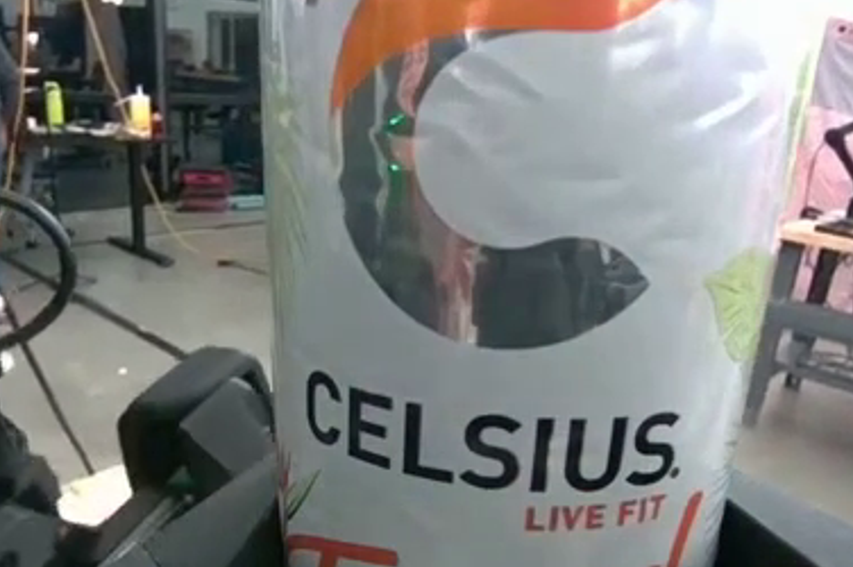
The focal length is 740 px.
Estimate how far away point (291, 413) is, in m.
0.076
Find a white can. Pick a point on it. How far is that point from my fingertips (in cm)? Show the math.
Where the fingertips would meet: pixel (501, 489), depth: about 10.9 cm
White can: pixel (531, 144), depth: about 5.8 cm
Ahead = object depth - fingertip depth = 5.8 - 10.9 = -5.1 cm
Right of the fingertips: about -0.2 cm
Down from the fingertips: about -3.6 cm
Distance = sqrt(ahead^2 + right^2 + down^2) = sqrt((-5.1)^2 + (-0.2)^2 + (-3.6)^2) = 6.2 cm
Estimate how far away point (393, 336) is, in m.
0.065
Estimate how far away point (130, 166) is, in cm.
428.9
